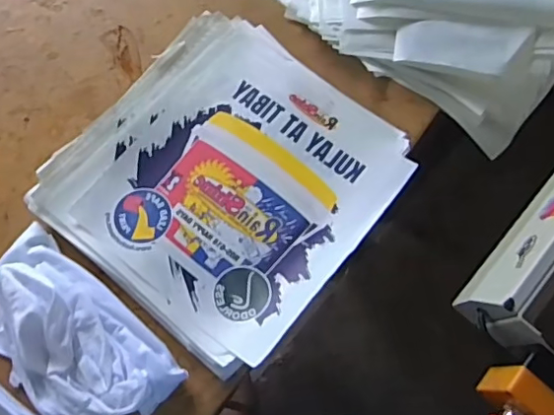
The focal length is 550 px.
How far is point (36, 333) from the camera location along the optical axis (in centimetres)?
65.1

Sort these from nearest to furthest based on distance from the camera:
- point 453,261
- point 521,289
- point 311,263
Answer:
point 521,289
point 311,263
point 453,261

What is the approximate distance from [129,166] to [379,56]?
408 millimetres

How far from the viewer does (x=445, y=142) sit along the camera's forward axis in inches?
57.45

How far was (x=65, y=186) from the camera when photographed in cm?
72.4

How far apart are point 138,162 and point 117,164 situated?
28 mm

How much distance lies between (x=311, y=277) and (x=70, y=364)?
1.024 ft

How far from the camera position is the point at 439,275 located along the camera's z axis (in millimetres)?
1412

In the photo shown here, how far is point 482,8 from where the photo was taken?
0.858 meters

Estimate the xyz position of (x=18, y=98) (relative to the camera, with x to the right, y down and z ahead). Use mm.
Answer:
(-378, -160, 785)

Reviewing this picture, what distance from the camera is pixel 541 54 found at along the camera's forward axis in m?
0.845

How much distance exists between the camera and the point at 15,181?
29.12 inches

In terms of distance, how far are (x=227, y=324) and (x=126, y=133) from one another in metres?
0.297

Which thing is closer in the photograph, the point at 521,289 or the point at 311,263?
the point at 521,289

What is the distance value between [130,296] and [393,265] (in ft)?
2.881

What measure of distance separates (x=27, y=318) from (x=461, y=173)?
3.742 ft

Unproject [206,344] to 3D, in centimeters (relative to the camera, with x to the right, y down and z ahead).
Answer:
(-8.7, 16.8, 67.6)

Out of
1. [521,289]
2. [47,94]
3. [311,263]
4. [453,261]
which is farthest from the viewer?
[453,261]

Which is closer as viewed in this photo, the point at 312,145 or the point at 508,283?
the point at 508,283

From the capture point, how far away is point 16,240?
28.23 inches

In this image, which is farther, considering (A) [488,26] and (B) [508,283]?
(A) [488,26]

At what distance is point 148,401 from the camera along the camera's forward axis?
0.643m

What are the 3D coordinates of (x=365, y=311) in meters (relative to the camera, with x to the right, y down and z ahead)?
(0.218, 0.258, 1.397)
